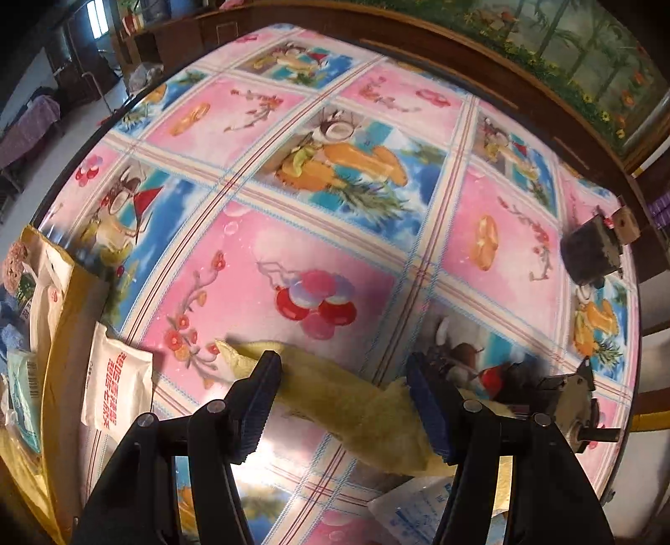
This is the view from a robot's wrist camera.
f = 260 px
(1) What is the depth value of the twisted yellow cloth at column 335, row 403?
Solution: 0.109m
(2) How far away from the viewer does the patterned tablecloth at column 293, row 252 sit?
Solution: 0.157m
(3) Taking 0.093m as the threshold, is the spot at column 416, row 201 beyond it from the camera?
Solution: yes
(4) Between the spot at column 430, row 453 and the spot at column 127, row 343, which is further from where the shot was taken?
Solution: the spot at column 127, row 343
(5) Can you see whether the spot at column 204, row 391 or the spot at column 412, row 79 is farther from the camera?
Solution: the spot at column 412, row 79
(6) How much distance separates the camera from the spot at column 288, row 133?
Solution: 0.190m
